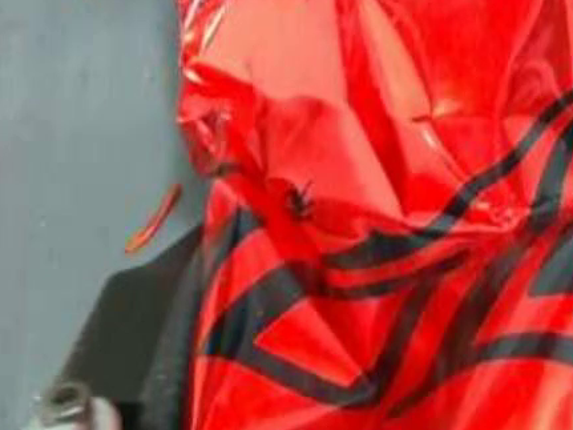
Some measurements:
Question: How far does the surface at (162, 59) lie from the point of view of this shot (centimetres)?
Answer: about 17.3 cm

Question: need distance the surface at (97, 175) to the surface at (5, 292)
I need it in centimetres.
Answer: about 2.9 cm

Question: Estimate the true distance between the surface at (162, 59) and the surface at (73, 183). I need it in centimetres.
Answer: about 3.4 cm

